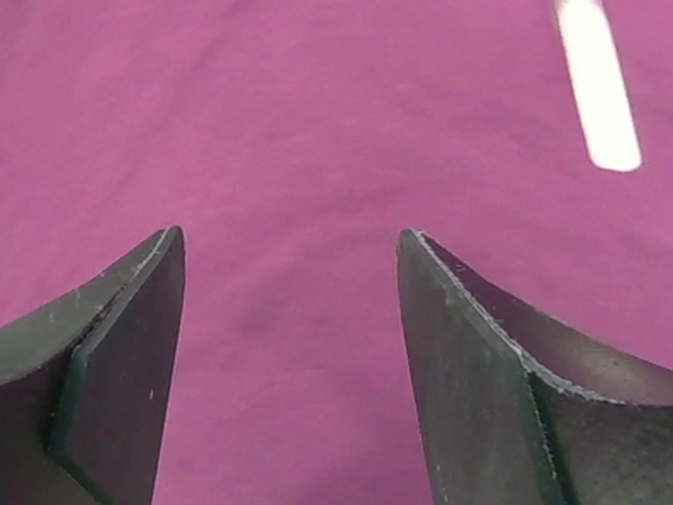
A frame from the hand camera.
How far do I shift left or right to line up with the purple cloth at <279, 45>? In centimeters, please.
left: 0.6 centimetres
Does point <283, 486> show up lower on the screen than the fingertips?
yes
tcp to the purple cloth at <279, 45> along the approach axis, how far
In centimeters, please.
~13.6 centimetres
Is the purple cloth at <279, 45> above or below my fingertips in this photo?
above
